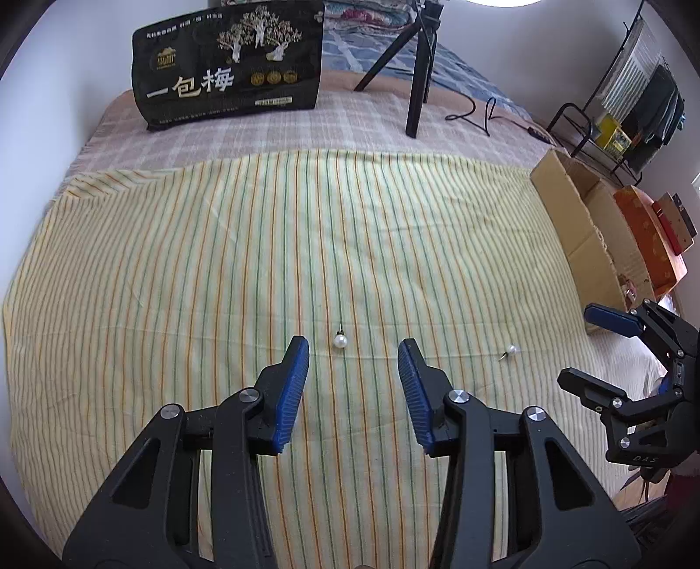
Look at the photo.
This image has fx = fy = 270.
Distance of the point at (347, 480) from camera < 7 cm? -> nope
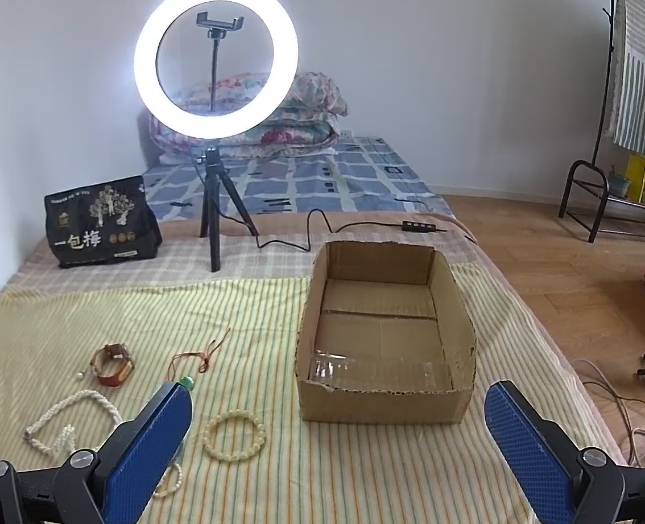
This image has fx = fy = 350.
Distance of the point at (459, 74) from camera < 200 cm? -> yep
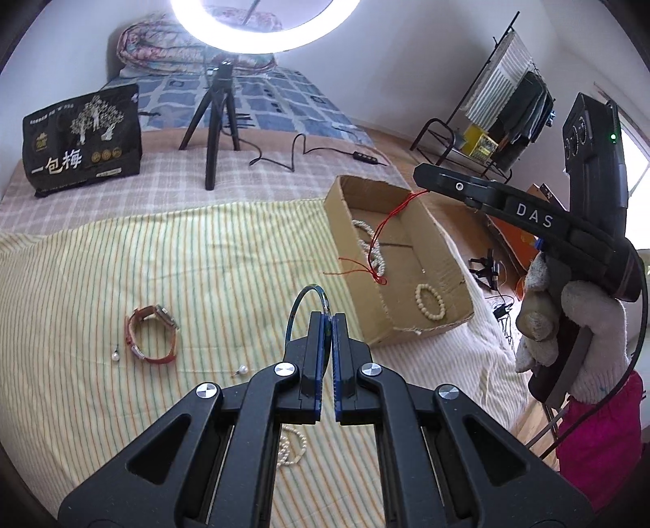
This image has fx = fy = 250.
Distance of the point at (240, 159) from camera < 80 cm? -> yep
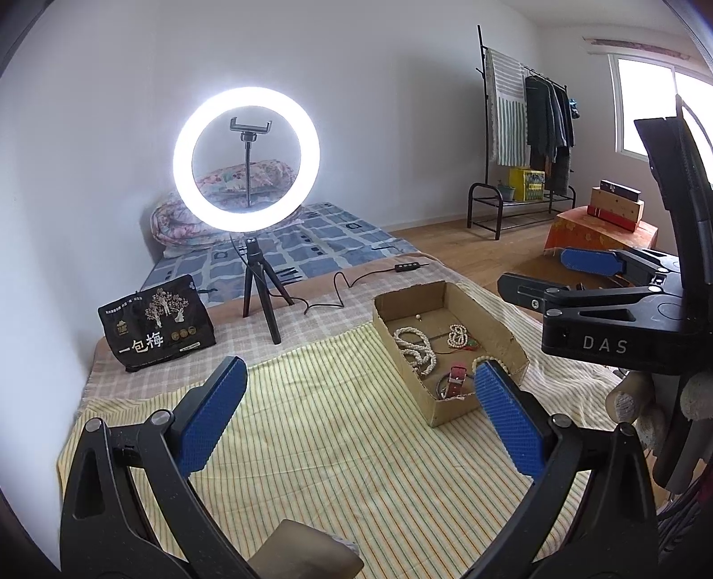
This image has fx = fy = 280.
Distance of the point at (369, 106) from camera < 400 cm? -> yep
